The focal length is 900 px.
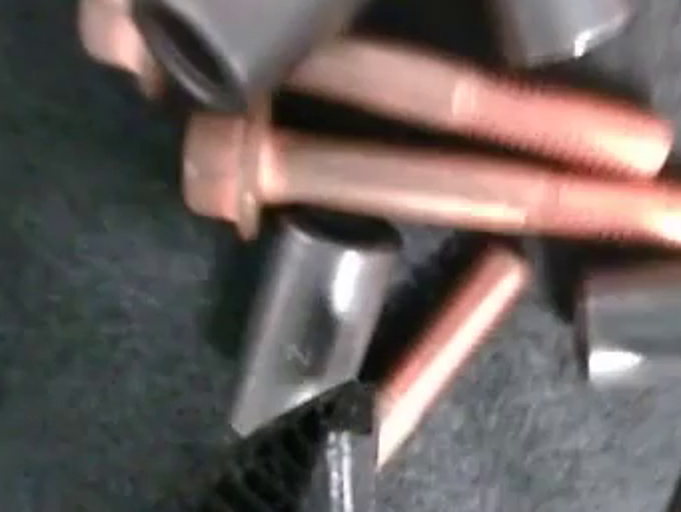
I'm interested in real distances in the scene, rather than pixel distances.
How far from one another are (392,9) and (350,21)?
0.041 feet

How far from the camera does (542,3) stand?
11.9cm

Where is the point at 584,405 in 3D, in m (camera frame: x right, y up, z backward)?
(0.043, -0.026, -0.159)

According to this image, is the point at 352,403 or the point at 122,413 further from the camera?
the point at 122,413

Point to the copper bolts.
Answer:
(448, 191)

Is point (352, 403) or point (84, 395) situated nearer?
point (352, 403)

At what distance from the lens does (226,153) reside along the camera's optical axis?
5.35 inches

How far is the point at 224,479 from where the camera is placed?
0.108m

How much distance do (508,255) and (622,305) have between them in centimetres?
2.0

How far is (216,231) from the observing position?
154mm

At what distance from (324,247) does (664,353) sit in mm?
56

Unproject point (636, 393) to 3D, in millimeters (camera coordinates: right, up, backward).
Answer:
(52, -24, -157)

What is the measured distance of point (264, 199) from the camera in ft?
0.464

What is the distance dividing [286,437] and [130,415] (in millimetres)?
62

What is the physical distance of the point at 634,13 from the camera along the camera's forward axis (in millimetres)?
133

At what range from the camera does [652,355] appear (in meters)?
0.142

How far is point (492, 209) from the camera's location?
137 millimetres
